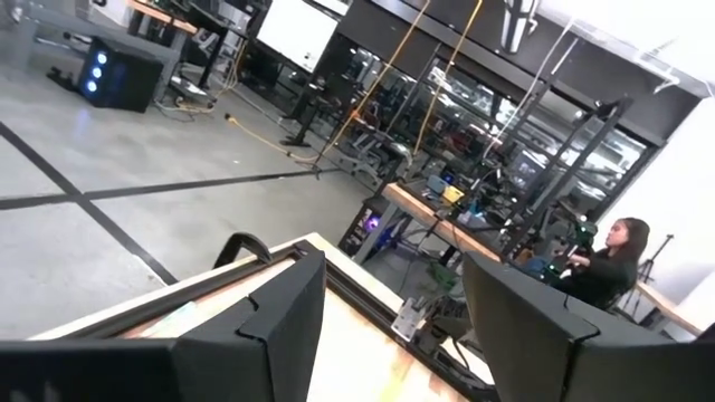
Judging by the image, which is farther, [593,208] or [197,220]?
[593,208]

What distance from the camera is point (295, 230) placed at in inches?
114.52

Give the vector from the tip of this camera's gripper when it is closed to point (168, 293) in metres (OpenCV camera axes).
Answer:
(-0.305, 0.116, 0.440)

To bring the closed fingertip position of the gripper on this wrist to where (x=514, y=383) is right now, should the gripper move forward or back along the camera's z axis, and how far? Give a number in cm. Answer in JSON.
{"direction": "back", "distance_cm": 3.3}

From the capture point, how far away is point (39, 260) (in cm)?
145.5

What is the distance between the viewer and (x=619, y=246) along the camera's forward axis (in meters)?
2.302

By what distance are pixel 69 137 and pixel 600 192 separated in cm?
565.3

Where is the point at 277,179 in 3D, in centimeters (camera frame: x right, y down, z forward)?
(-83.1, -25.4, 360.5)

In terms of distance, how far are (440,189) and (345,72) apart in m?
2.880

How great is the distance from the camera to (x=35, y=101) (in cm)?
245.3

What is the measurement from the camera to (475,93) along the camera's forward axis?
15.889ft

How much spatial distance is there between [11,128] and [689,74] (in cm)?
613.9

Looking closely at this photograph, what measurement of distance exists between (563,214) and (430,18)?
3353mm

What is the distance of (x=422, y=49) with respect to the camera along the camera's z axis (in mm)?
4834

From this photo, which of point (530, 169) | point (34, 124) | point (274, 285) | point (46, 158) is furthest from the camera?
point (530, 169)

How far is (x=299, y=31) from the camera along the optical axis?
502.2 cm

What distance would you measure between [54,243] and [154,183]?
0.890m

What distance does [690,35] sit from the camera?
3.664 m

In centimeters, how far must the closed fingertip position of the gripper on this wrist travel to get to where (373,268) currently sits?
261.7

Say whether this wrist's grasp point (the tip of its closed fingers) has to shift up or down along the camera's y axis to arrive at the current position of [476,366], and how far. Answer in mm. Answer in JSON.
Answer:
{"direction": "down", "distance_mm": 373}

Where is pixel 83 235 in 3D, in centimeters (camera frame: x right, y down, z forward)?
(-131.0, 14.3, 168.8)

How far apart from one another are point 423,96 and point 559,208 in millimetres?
2771

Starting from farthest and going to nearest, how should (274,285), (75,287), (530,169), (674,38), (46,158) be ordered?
(674,38) > (530,169) > (46,158) > (75,287) > (274,285)

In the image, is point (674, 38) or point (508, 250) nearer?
point (508, 250)

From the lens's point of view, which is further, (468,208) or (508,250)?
(468,208)

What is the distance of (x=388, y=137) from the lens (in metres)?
4.565

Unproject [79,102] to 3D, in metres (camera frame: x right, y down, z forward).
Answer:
(-2.174, -0.793, 2.765)
